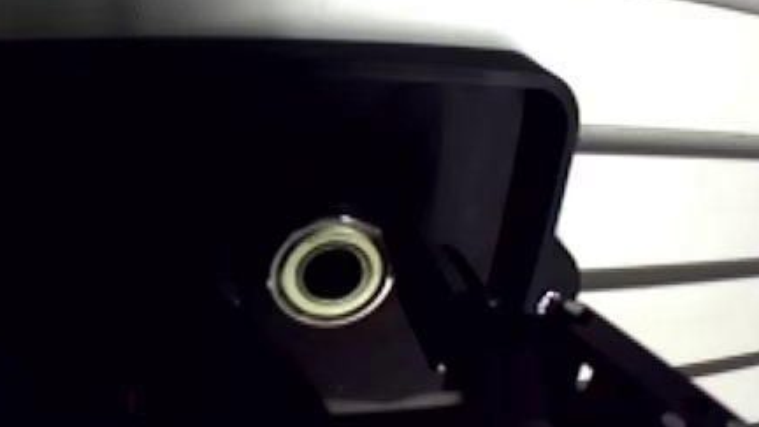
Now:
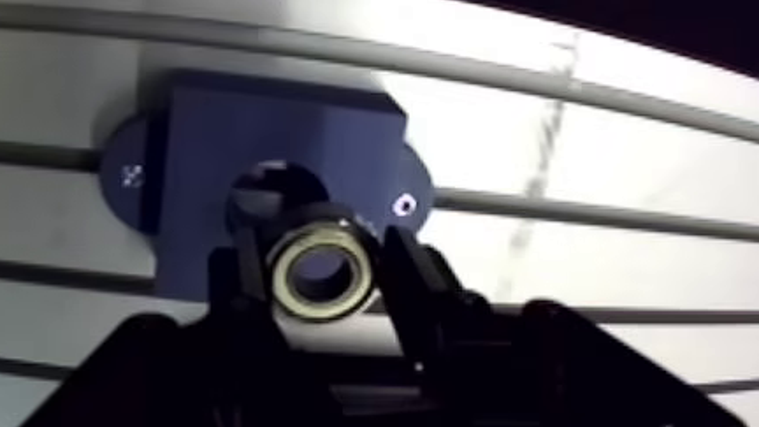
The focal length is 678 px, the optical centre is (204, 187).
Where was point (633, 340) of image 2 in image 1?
[609, 17]
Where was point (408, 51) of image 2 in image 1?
out of view
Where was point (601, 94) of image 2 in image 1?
out of view
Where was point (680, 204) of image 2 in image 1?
out of view
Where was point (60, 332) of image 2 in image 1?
out of view
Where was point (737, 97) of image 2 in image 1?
out of view
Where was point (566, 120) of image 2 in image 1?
out of view
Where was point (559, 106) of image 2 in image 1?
out of view
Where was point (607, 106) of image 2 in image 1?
out of view
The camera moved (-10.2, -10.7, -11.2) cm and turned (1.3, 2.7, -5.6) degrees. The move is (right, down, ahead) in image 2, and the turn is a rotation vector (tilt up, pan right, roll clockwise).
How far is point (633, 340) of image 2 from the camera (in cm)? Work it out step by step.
Match in image 1: (609, 17)
Lens distortion: too large to triangulate
Depth by eye ≈ 27.6 cm
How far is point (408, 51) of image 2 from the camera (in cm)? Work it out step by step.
Match in image 1: out of view, so can't triangulate
Depth by eye ≈ 22.5 cm
